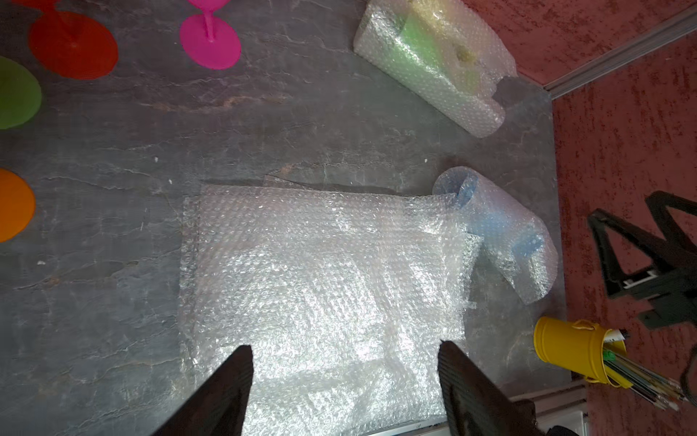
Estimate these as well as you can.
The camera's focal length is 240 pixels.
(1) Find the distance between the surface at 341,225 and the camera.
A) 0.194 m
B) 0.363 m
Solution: B
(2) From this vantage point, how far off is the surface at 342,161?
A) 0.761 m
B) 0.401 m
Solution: B
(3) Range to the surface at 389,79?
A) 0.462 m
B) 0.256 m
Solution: A
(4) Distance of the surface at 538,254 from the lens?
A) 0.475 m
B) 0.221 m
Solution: A
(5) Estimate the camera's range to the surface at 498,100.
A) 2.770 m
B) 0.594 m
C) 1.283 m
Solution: B
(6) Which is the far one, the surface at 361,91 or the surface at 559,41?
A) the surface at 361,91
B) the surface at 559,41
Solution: B
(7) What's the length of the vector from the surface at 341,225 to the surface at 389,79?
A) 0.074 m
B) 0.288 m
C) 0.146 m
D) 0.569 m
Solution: B
